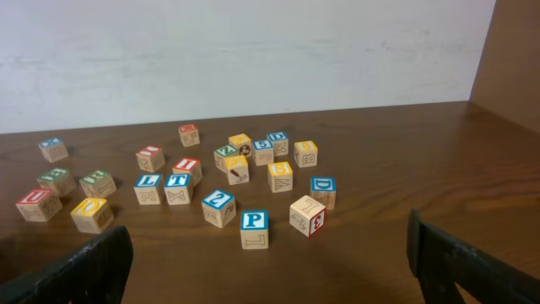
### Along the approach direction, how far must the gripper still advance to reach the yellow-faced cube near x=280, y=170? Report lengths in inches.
In the pointing direction, the distance still to close between the jaws and the yellow-faced cube near x=280, y=170 is 10.4 in.

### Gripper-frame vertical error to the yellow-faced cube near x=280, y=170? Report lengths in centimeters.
The up/down offset of the yellow-faced cube near x=280, y=170 from the tool axis, in the tool frame, is 11.1 cm down.

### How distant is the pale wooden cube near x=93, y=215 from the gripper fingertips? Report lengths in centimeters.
Distance from the claw tips to the pale wooden cube near x=93, y=215 is estimated at 29.9 cm.

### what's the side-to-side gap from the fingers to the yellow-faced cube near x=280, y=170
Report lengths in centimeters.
The horizontal offset in the image from the tool tip to the yellow-faced cube near x=280, y=170 is 1.6 cm right.

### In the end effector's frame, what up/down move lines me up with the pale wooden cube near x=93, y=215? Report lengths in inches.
The up/down offset of the pale wooden cube near x=93, y=215 from the tool axis, in the end effector's frame, is 5.0 in down.

